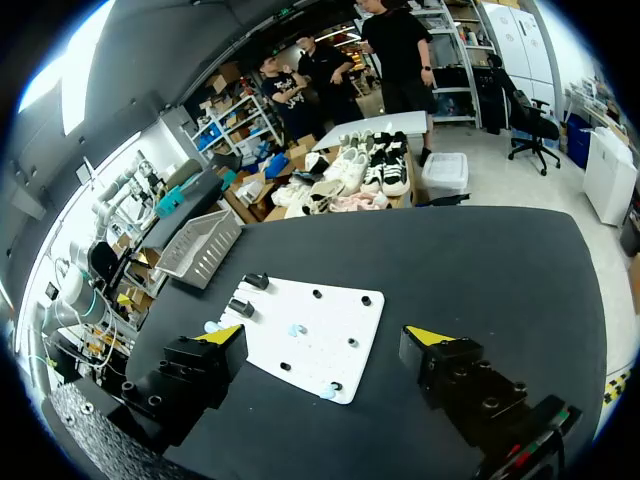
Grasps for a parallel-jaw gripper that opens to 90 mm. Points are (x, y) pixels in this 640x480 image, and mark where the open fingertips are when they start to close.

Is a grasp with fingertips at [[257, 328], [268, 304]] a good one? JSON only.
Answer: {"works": false, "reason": "misses"}

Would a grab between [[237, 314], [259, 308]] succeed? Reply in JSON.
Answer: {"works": false, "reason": "slips"}

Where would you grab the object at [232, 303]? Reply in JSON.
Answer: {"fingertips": [[229, 321], [259, 300]]}

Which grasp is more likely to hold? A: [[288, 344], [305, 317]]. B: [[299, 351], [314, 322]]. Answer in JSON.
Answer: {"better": "A", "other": "slips"}

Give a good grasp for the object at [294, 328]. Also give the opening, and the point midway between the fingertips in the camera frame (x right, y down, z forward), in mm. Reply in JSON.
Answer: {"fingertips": [[297, 344], [300, 321]], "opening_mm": 38, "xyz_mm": [-37, 118, 288]}

